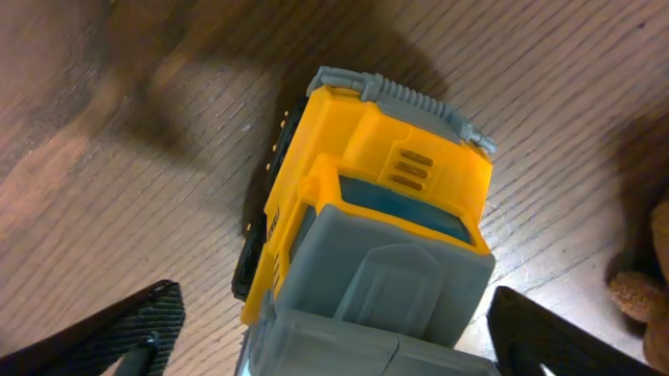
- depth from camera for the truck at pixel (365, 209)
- Looks like 6.5 centimeters.
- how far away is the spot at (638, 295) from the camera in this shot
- Somewhere near 14.5 centimeters.
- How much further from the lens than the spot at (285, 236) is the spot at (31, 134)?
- Close to 4.5 centimeters.
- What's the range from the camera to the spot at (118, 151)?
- 12.4 centimeters.
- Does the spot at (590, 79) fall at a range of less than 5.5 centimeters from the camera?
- No
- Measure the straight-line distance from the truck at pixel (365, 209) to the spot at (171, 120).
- I'd say 8.8 centimeters.
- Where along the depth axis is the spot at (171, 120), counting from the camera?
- Approximately 12.0 centimeters.
